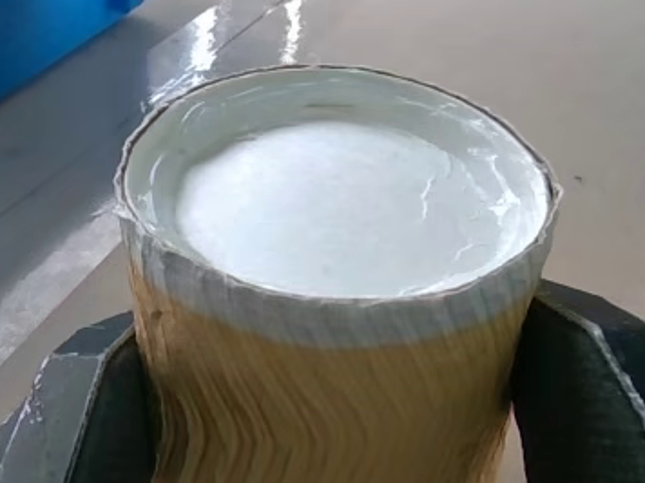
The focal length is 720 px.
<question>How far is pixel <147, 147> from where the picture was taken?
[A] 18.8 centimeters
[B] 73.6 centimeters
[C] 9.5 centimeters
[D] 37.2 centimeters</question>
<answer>[C] 9.5 centimeters</answer>
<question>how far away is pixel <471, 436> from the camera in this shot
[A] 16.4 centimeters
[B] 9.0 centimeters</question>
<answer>[B] 9.0 centimeters</answer>
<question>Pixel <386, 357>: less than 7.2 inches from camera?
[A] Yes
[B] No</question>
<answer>[A] Yes</answer>
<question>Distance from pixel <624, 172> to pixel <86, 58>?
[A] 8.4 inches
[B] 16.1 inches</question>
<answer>[A] 8.4 inches</answer>
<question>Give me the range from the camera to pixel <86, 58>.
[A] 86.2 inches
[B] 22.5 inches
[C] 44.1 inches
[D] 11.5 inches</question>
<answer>[D] 11.5 inches</answer>
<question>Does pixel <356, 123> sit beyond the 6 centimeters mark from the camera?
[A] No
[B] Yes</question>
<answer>[B] Yes</answer>
